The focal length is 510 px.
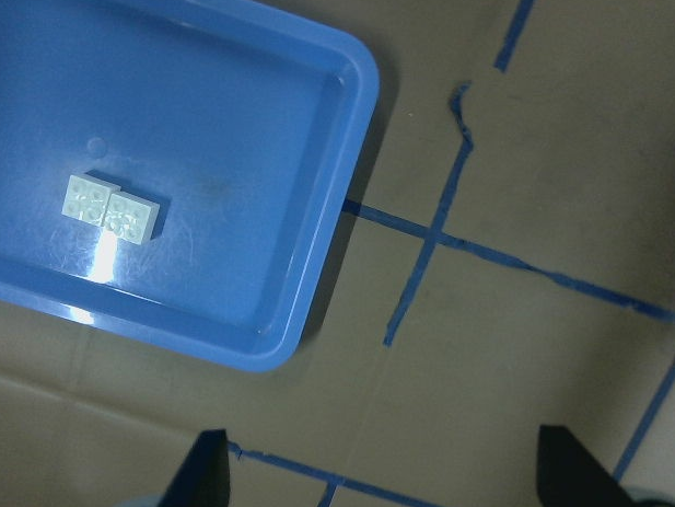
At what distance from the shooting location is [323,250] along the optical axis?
1.262 feet

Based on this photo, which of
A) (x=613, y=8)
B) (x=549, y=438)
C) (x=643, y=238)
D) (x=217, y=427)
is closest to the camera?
(x=549, y=438)

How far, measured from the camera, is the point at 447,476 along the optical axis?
45.7 centimetres

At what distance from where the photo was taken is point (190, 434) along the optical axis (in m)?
0.455

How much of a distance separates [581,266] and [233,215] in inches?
11.25

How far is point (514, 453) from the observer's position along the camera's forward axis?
0.451 metres

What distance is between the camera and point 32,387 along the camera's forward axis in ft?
1.475

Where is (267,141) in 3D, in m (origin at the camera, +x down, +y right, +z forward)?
(-0.087, -0.055, 0.399)

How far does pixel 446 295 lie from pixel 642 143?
0.626 ft

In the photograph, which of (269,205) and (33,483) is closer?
(269,205)

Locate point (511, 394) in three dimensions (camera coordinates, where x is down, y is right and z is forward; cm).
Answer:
(12.2, 15.1, 43.9)

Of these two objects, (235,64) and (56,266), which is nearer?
(235,64)

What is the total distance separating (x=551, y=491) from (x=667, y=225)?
1.150ft

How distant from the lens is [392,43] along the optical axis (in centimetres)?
38.1

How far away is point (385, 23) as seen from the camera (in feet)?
1.242

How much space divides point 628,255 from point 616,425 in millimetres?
153

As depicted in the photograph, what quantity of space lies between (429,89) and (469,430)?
291 millimetres

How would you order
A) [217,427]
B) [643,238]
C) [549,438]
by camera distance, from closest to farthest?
[549,438] < [643,238] < [217,427]

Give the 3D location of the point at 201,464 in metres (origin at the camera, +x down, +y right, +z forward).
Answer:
(0.051, -0.033, 0.124)

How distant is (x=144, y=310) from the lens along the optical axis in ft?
1.382

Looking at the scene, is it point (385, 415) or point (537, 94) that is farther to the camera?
point (385, 415)

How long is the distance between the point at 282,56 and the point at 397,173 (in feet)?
0.406

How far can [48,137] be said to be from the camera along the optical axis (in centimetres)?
40.3
